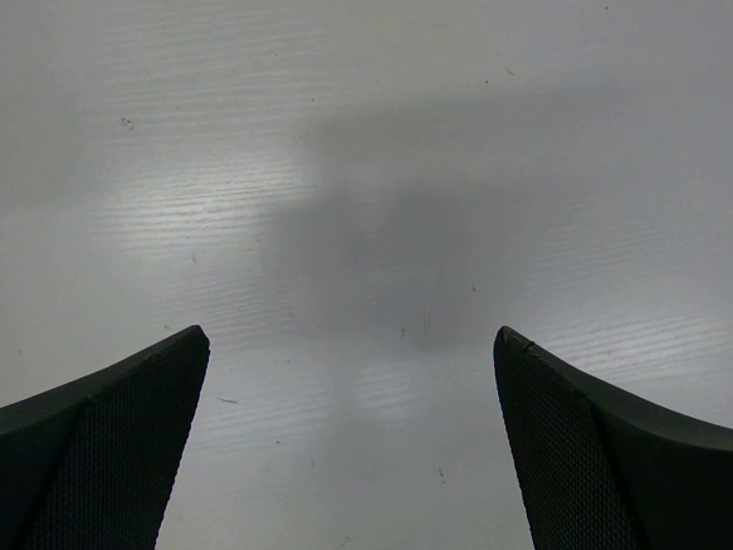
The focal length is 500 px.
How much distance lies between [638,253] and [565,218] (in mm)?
54

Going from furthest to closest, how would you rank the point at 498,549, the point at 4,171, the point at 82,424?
the point at 498,549 > the point at 4,171 > the point at 82,424

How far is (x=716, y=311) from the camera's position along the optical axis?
0.318 meters

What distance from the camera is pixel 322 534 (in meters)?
0.325

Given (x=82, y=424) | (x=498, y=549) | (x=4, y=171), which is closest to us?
(x=82, y=424)

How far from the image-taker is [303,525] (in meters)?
0.323

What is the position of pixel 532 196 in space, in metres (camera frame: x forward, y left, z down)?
(0.295, -0.099, -0.047)

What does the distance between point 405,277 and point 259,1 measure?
0.171 metres

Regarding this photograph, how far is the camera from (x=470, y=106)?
0.282 metres

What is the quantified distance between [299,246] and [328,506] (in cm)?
17.3

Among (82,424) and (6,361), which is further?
(6,361)

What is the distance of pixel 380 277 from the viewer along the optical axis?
11.64 inches

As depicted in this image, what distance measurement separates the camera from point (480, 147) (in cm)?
28.7

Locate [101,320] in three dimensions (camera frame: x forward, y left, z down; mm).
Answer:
(287, 155, 26)

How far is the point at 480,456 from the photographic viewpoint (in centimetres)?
32.4

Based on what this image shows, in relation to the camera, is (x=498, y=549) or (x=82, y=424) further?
(x=498, y=549)

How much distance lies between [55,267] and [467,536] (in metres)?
0.312

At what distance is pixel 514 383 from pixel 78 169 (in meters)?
0.259

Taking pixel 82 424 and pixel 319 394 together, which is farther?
pixel 319 394

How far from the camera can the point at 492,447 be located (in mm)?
323

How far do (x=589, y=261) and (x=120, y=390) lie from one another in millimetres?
281

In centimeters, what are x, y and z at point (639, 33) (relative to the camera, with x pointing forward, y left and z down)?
(28.2, -15.7, -13.9)

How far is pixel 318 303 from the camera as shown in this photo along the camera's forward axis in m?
0.296
